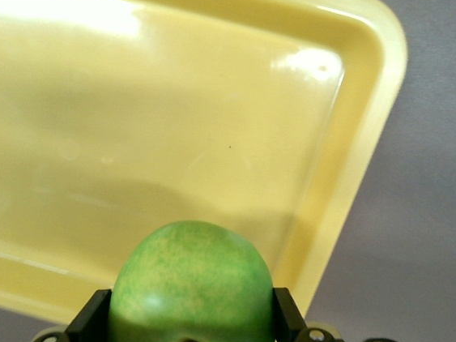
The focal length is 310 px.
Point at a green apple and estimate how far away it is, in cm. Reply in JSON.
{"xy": [191, 299], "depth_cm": 12.7}
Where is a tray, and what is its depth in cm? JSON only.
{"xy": [195, 117], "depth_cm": 21.1}
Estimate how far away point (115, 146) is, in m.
0.223
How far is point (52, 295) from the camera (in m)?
0.252
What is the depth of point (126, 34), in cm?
20.0
